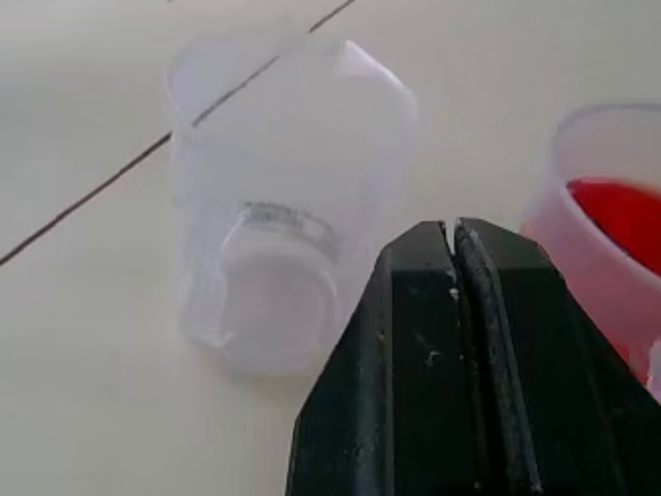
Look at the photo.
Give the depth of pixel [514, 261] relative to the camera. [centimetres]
7.8 centimeters
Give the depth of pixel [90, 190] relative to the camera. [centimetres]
30.2 centimeters
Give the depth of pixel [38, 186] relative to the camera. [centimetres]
29.9 centimeters
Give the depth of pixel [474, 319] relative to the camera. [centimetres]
7.5 centimeters
